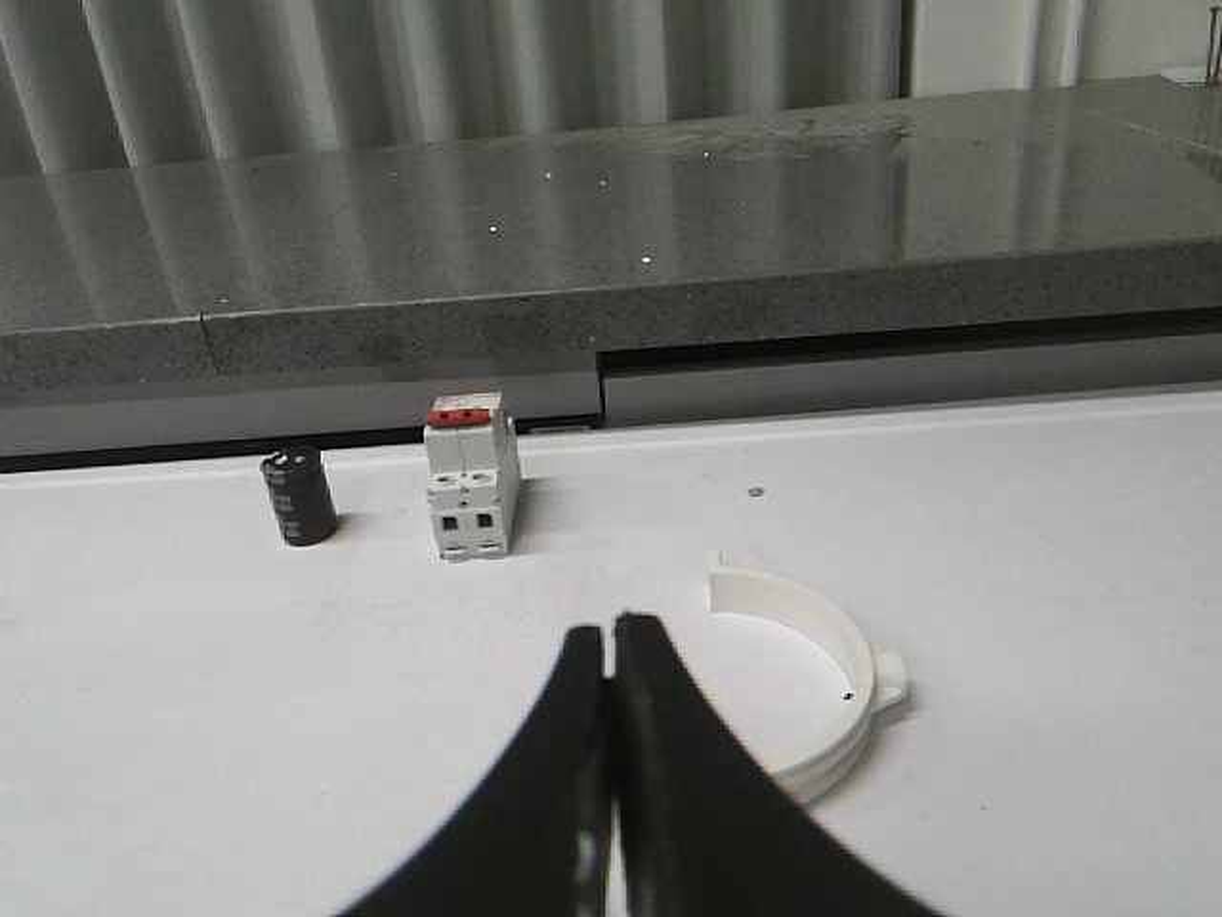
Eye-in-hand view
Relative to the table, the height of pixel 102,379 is 6.5 centimeters.
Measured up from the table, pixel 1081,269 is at 8.5 centimeters.
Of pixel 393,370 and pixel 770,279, pixel 770,279 is higher.
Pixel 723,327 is 6.8 centimeters above the table.
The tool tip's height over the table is 18.4 centimeters.
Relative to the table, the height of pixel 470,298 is 9.7 centimeters.
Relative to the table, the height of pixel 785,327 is 6.5 centimeters.
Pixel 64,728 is 0.0 centimeters above the table.
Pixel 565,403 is 1.8 centimeters above the table.
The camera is 26.5 centimeters above the table.
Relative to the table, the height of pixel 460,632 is 0.0 centimeters.
